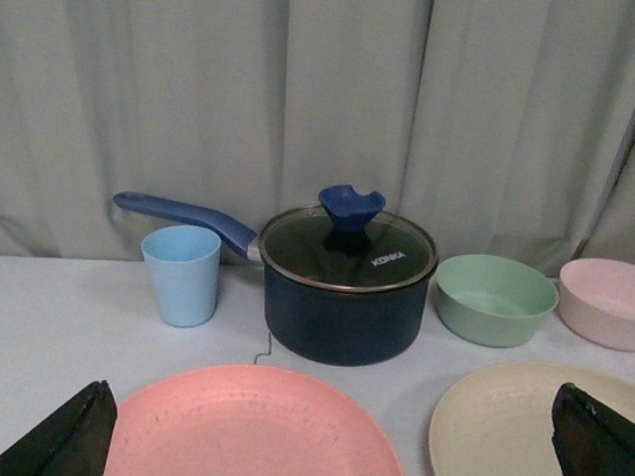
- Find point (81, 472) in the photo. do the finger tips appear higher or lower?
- higher
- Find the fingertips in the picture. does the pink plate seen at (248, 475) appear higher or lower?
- lower
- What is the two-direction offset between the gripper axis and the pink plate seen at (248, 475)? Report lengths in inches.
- 1.1 inches to the left; 10.1 inches down
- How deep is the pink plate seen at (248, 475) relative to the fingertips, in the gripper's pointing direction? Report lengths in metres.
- 0.190 metres
